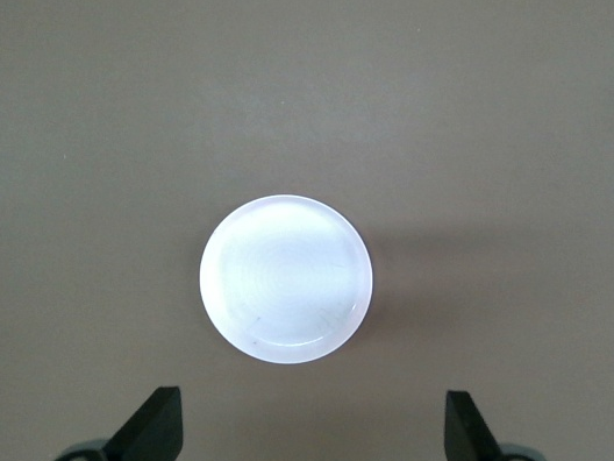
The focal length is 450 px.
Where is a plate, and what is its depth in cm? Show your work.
Position in the image: (286, 269)
Endpoints: (200, 278), (371, 278)
Apparent span = 371 − 200 = 171 px
Physical span ≈ 18.3 cm
Distance = focal length × physical span / apparent span = 450 × 18.3 / 171 = 48.2 cm
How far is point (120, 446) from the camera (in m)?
0.114
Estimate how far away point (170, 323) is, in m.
0.503
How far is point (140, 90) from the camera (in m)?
0.470
